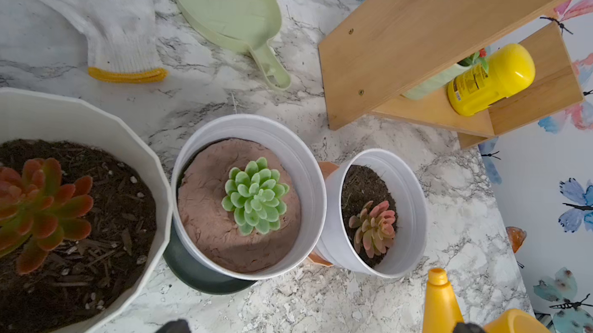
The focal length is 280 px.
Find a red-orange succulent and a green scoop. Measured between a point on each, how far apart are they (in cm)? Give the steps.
Red-orange succulent: at (23, 212), depth ≈ 16.5 cm
Green scoop: at (232, 13), depth ≈ 40.1 cm
Difference in the image plane ≈ 24.4 cm
Depth difference = 40.1 − 16.5 = 23.6 cm
Straight-line distance = √(difference in the image plane² + depth difference²) = √(24.4² + 23.6²) = 33.9 cm
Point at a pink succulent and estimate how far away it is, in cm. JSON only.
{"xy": [372, 228], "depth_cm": 31.0}
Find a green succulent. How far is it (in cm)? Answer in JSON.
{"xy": [255, 195], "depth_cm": 23.2}
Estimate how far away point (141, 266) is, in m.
0.21
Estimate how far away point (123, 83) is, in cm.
30.7
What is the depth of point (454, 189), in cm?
59.9
